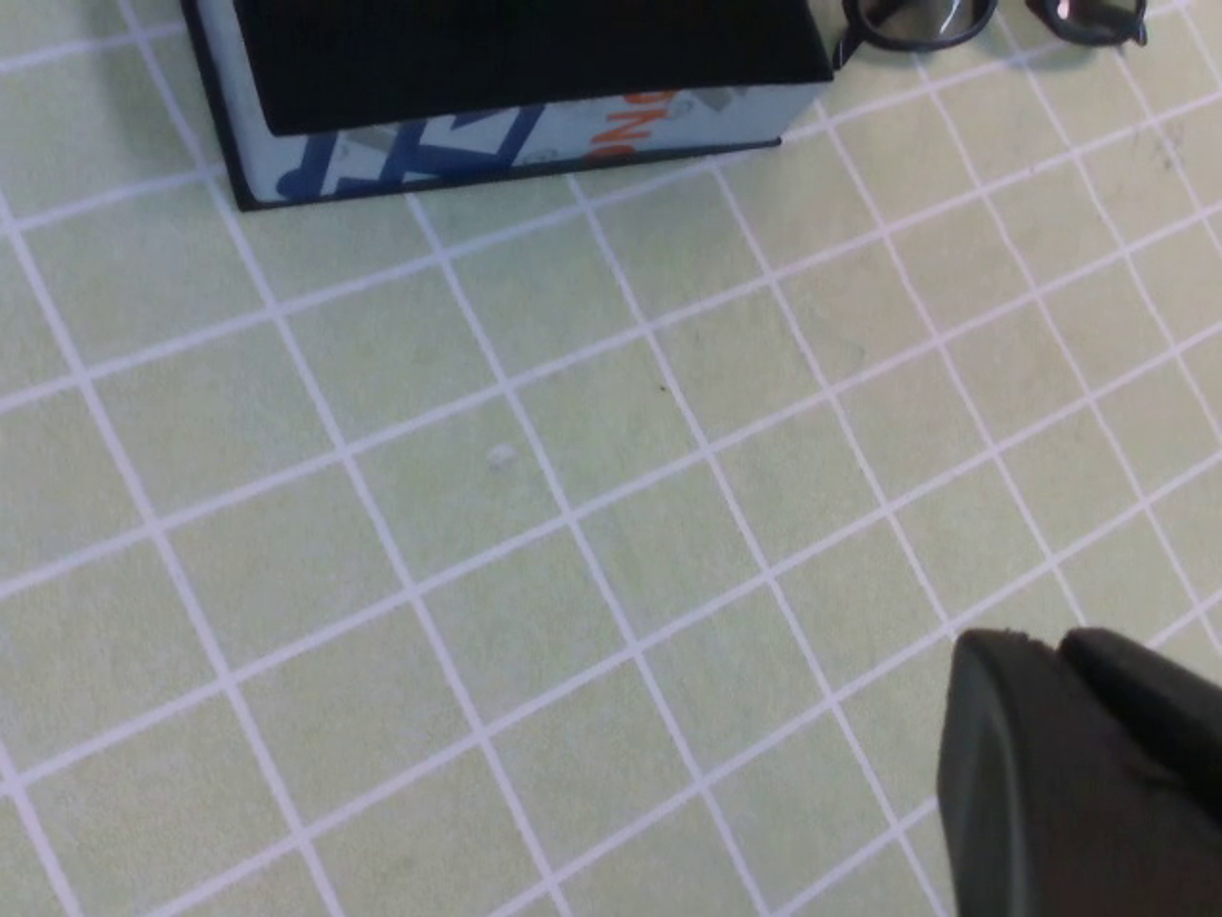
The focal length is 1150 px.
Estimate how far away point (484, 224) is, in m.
0.32
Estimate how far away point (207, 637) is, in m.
0.27
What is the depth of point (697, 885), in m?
0.30
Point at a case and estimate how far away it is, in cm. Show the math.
Location: (518, 79)
Opposite edges: (212, 102), (808, 102)
Size in the image = 808 - 212 = 596 px
Actual size ≈ 16.8 cm
Distance from the camera = focal length × actual size / size in the image = 1150 × 16.8 / 596 = 32.4 cm
